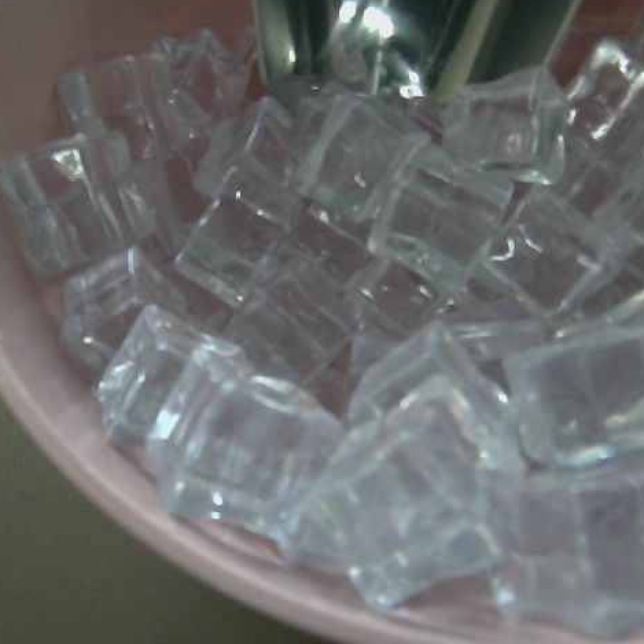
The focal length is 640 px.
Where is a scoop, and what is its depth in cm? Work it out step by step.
Pixel: (394, 40)
Opposite edges: (258, 46), (558, 46)
Size in pixels = 558 - 258 = 300 px
Real size ≈ 7.5 cm
Distance = focal length × real size / size in pixels = 640 × 7.5 / 300 = 16.0 cm
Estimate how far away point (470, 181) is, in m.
0.154
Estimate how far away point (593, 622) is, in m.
0.083
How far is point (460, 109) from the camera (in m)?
0.158
